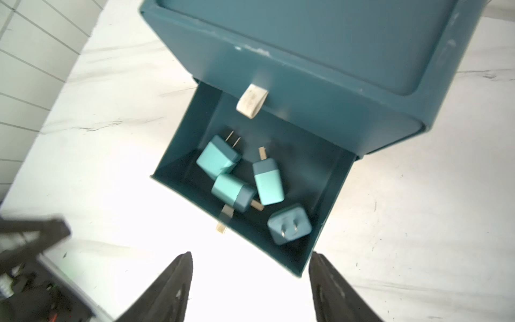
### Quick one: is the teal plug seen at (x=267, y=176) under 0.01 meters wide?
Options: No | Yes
No

